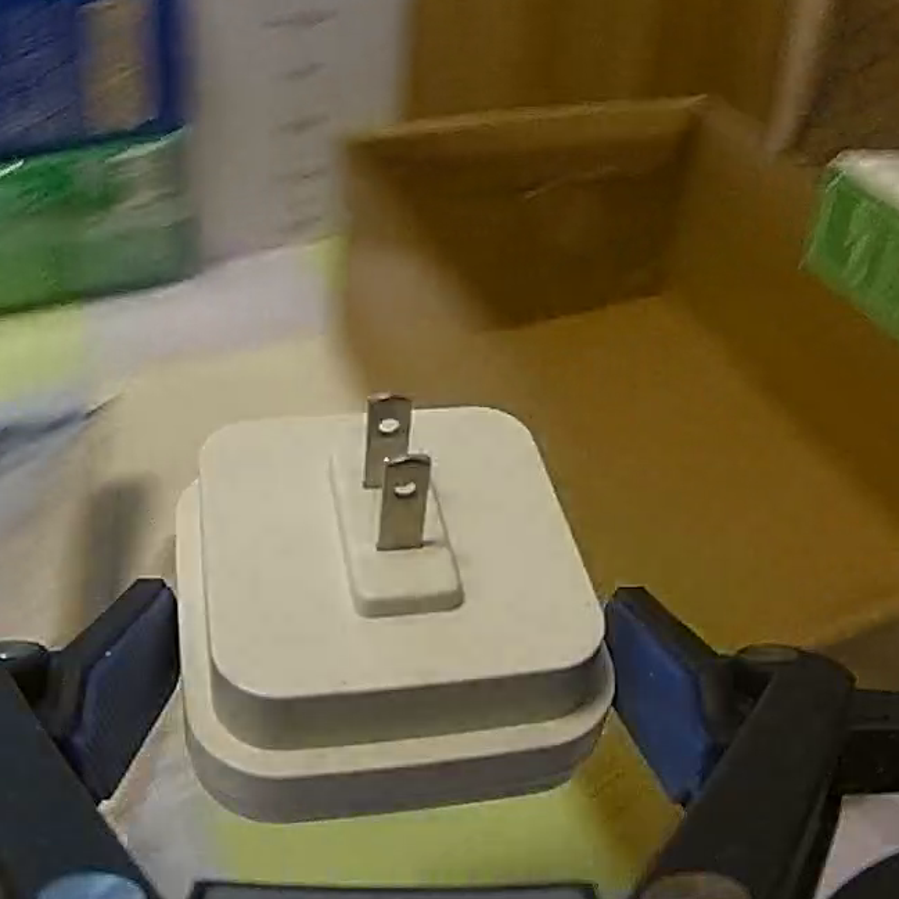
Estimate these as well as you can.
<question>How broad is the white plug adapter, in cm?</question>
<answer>5.5 cm</answer>
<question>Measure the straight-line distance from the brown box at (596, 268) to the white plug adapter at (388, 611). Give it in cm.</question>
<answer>47.5 cm</answer>
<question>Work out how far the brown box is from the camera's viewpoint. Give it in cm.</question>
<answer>58.3 cm</answer>
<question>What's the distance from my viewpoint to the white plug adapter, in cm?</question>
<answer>13.0 cm</answer>
